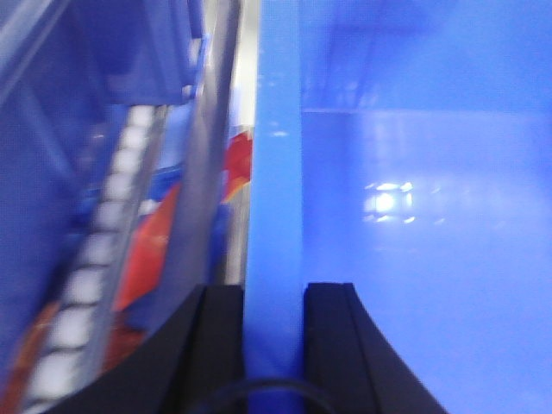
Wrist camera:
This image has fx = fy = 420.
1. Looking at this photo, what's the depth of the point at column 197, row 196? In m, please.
About 0.404 meters
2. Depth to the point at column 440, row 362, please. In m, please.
About 0.253 meters
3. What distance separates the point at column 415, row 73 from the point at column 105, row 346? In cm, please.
About 32.0 centimeters
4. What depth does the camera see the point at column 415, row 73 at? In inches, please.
About 11.8 inches
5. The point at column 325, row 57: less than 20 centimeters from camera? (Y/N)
N
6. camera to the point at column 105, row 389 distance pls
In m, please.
About 0.069 meters
